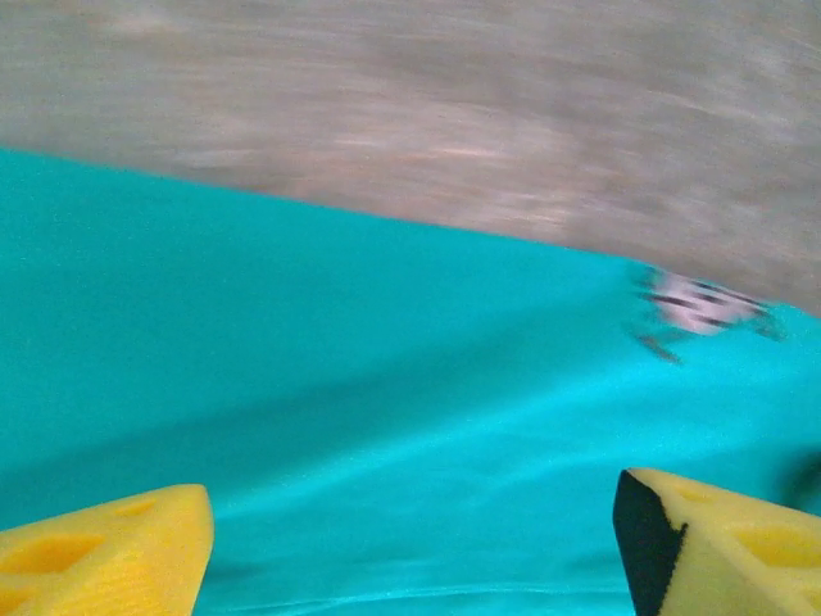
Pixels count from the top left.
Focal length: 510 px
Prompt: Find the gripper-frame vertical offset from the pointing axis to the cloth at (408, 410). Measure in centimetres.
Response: down by 3

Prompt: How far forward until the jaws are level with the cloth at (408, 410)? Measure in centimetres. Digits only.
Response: 6

